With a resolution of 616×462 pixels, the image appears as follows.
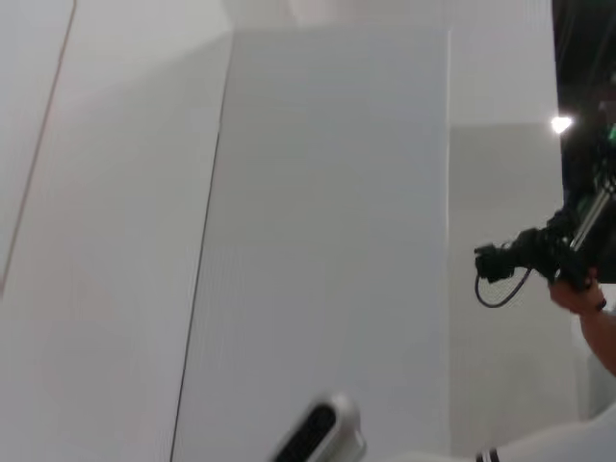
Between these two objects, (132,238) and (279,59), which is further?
(279,59)

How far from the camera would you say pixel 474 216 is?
2019mm

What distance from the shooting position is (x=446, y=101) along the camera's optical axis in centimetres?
98.5

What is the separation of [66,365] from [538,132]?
1895 mm

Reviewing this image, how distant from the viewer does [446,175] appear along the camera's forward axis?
0.937 m

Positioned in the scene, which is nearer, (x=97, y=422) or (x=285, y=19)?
(x=97, y=422)

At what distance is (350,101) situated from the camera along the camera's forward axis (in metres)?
1.011

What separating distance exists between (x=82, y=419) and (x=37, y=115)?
331mm

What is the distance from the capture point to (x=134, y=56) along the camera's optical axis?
773mm

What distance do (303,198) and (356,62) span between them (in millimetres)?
275

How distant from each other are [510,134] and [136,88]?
1663 millimetres

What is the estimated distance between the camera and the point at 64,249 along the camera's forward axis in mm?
628

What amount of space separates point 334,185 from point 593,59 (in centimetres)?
386.5

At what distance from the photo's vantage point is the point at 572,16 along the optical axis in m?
3.822

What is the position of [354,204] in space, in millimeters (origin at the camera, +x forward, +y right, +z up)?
(940, 85, 47)

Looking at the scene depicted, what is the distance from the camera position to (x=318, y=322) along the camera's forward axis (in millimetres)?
881

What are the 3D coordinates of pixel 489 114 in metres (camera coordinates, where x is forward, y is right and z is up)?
(2.164, 0.688, 0.439)

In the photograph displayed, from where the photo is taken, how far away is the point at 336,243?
3.022 ft

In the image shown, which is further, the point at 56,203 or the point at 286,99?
the point at 286,99

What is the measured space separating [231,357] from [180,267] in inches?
6.19

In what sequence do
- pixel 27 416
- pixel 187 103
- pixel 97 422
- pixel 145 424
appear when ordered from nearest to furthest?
pixel 27 416
pixel 97 422
pixel 145 424
pixel 187 103

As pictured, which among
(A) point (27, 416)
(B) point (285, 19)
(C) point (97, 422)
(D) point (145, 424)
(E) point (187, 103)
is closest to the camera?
(A) point (27, 416)

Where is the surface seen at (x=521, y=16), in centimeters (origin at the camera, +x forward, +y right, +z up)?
(229.6, 85.1, 84.2)
